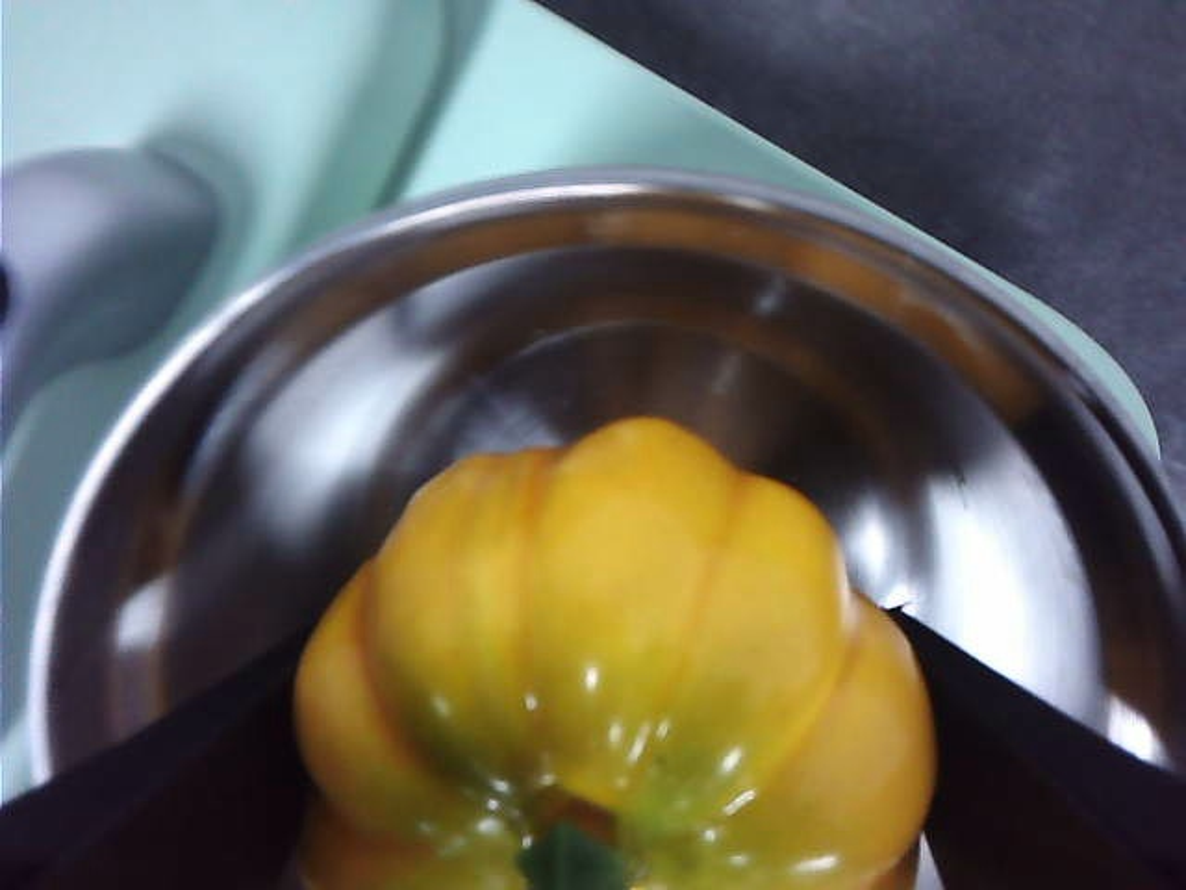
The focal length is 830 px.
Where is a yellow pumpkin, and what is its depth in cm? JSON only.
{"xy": [612, 635], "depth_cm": 7.5}
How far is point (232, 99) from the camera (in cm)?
14.1
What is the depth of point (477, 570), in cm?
8.0
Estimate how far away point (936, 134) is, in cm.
22.0
